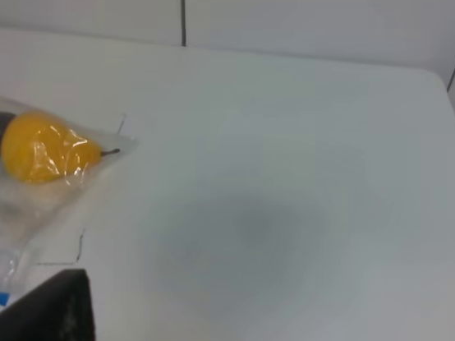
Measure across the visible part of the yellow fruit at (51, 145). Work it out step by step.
Actual span ≈ 6.6 cm
Edge pixels: (31, 183), (64, 124)
Apparent span = √((64 - 31)² + (183 - 124)²) = 68 px
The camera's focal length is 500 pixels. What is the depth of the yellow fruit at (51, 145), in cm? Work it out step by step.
Distance = focal length × actual span / apparent span = 500 × 6.6 / 68 = 48.5 cm
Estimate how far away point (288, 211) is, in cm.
52.0
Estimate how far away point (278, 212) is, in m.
0.52
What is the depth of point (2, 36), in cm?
69.2
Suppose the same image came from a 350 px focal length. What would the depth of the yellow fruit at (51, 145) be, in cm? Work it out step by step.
Distance = focal length × actual span / apparent span = 350 × 6.6 / 68 = 34.0 cm
